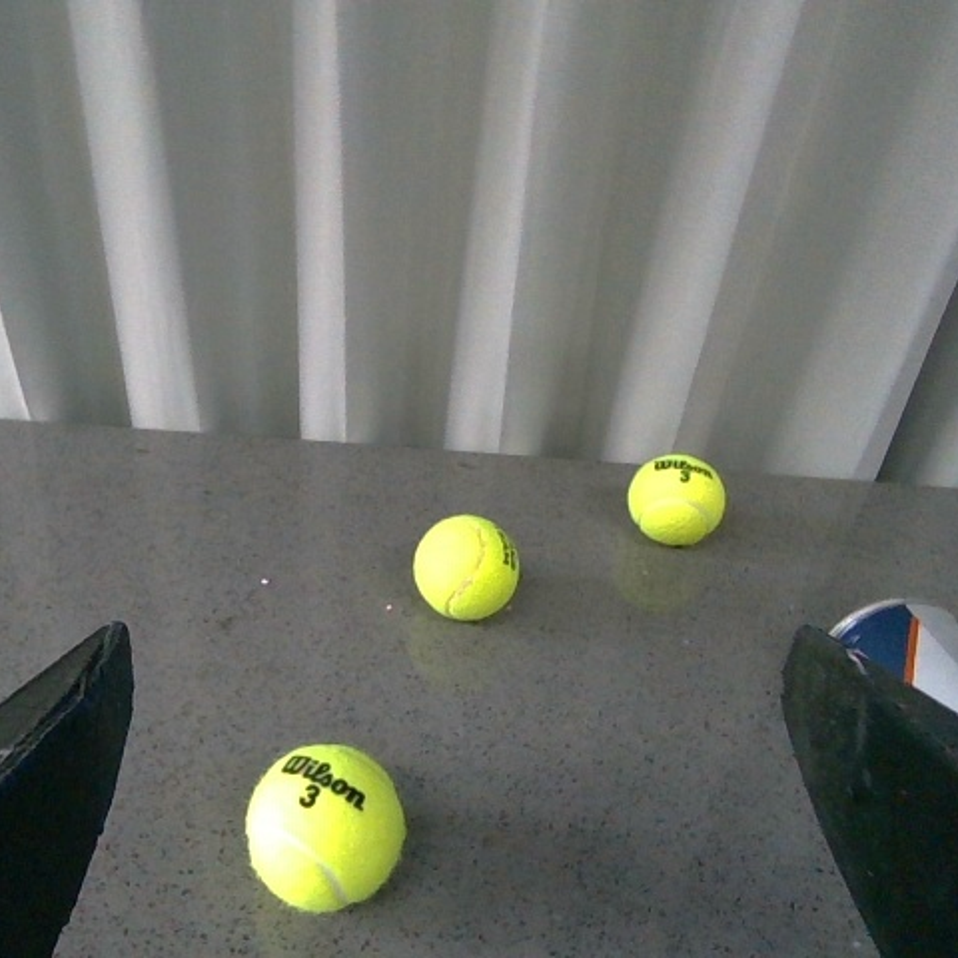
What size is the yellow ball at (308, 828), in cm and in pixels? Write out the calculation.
Real size ≈ 6.6 cm
Edge pixels: (246, 828), (404, 828)
Apparent size = 404 - 246 = 158 px
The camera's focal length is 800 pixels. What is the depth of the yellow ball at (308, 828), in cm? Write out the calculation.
Distance = focal length · real size / apparent size = 800 · 6.6 / 158 = 33.4 cm
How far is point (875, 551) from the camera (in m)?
0.616
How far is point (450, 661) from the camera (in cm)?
48.1
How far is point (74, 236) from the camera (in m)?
0.658
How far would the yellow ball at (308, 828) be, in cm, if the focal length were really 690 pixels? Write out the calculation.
Distance = focal length · real size / apparent size = 690 · 6.6 / 158 = 28.8 cm
